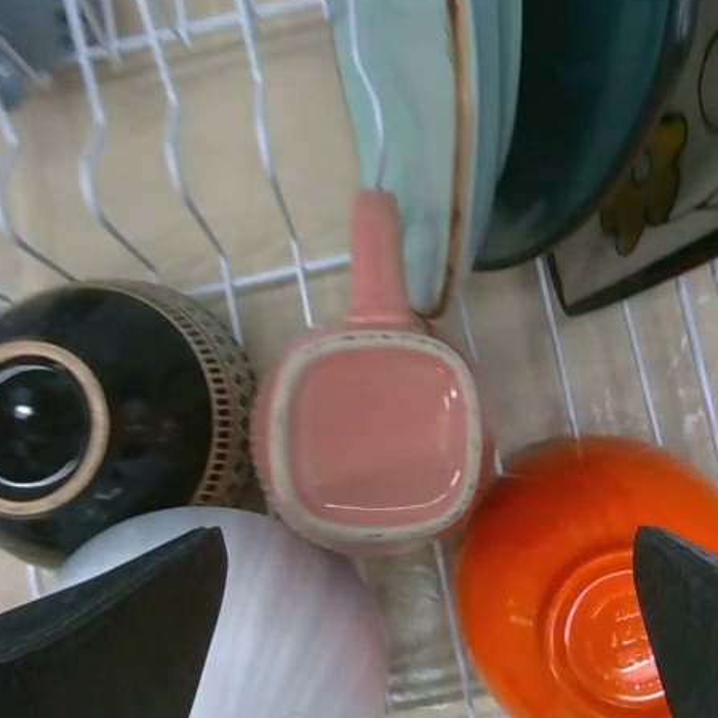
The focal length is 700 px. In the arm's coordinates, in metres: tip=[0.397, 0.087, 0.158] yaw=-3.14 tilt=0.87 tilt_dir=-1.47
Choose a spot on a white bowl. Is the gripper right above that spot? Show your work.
White bowl: at (295, 672)
Going straight down, the gripper lands at: (433, 531)
Gap right in the picture ≈ -0.043 m
Gap up in the picture ≈ -0.043 m
Picture right, in the arm's axes = (cos(yaw), sin(yaw)) = (cos(-3.14), sin(-3.14)) = (-1.000, -0.002)
Picture up, in the arm's axes = (-sin(yaw), cos(yaw)) = (0.002, -1.000)
Move = gap right × picture right + gap up × picture up = -0.043 × (-1.000, -0.002) + (-0.043) × (0.002, -1.000) = (0.043, 0.043) m
Target = tip + move = (0.397, 0.087) + (0.043, 0.043) = (0.440, 0.130) m
Distance to move = √(0.043² + 0.043²) = 0.061 m
Lined up (within 0.02 m)? 0.061 ≥ 0.02, so no
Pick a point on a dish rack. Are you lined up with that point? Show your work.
Dish rack: at (651, 368)
Going straight down, the gripper lands at: (433, 531)
Gap right in the picture ≈ 0.077 m
Gap up in the picture ≈ 0.053 m
Picture right, in the arm's axes = (cos(yaw), sin(yaw)) = (cos(-3.14), sin(-3.14)) = (-1.000, -0.002)
Picture up, in the arm's axes = (-sin(yaw), cos(yaw)) = (0.002, -1.000)
Move = gap right × picture right + gap up × picture up = 0.077 × (-1.000, -0.002) + 0.053 × (0.002, -1.000) = (-0.077, -0.053) m
Target = tip + move = (0.397, 0.087) + (-0.077, -0.053) = (0.320, 0.034) m
Distance to move = √((-0.077)² + (-0.053)²) = 0.093 m
Lined up (within 0.02 m)? 0.093 ≥ 0.02, so no
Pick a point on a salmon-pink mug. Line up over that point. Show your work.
Salmon-pink mug: at (374, 451)
Going straight down, the gripper lands at: (433, 531)
Gap right in the picture ≈ -0.013 m
Gap up in the picture ≈ 0.019 m
Picture right, in the arm's axes = (cos(yaw), sin(yaw)) = (cos(-3.14), sin(-3.14)) = (-1.000, -0.002)
Picture up, in the arm's axes = (-sin(yaw), cos(yaw)) = (0.002, -1.000)
Move = gap right × picture right + gap up × picture up = -0.013 × (-1.000, -0.002) + 0.019 × (0.002, -1.000) = (0.013, -0.019) m
Target = tip + move = (0.397, 0.087) + (0.013, -0.019) = (0.410, 0.068) m
Distance to move = √(0.013² + (-0.019)²) = 0.023 m
Lined up before moving (within 0.02 m)? 0.023 ≥ 0.02, so no
